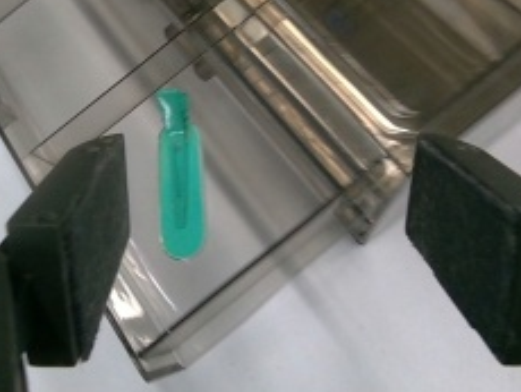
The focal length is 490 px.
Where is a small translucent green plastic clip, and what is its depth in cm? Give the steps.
Pixel: (180, 139)
Endpoints: (158, 175), (199, 173)
Span in the image = sqrt((199 - 158)^2 + (175 - 173)^2) = 41 px
Actual span: about 1.3 cm
Depth = focal length * actual span / span in the image = 490 * 1.3 / 41 = 15.5 cm
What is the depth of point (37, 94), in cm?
26.3
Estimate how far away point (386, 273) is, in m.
0.204
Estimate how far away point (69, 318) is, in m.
0.068
